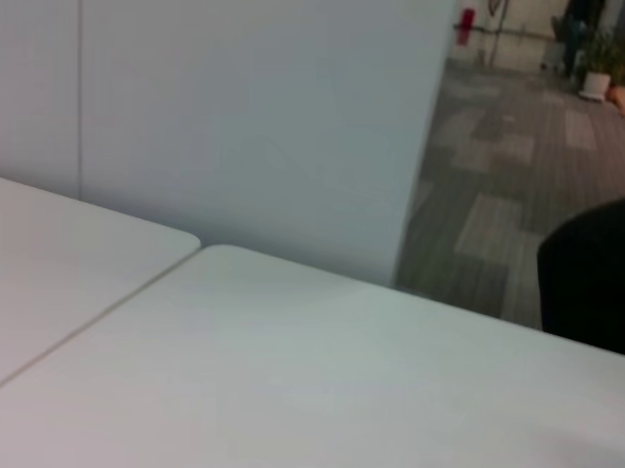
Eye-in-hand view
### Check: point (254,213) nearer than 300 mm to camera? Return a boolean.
False

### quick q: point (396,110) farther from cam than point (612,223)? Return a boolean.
False

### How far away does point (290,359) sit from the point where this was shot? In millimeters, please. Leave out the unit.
526

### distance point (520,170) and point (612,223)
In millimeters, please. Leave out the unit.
3010

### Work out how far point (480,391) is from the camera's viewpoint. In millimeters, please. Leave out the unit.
519

